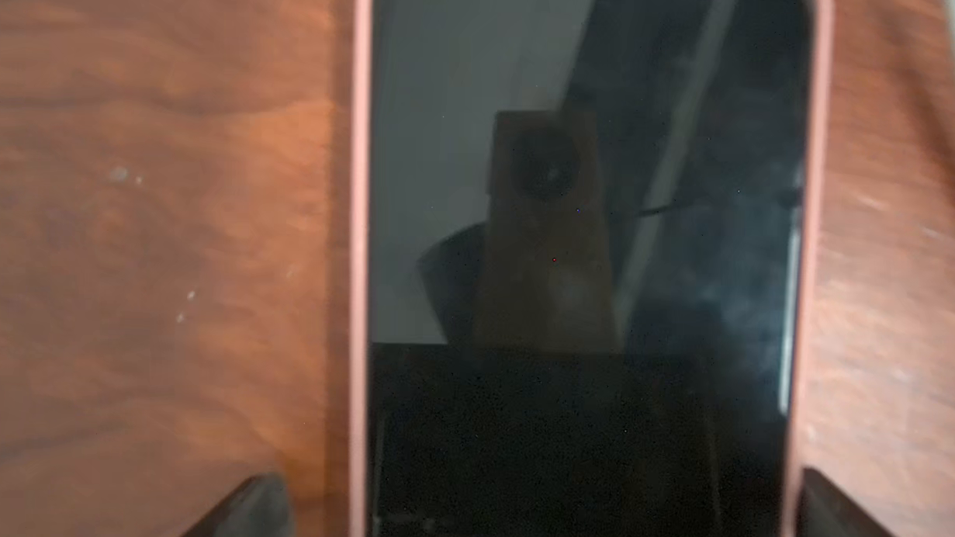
Give a pixel on a phone, and its distance along the optical axis in centimeters.
Answer:
(593, 199), 9.1 cm
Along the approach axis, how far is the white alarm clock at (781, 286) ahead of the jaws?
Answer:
I can't find the white alarm clock in this picture.
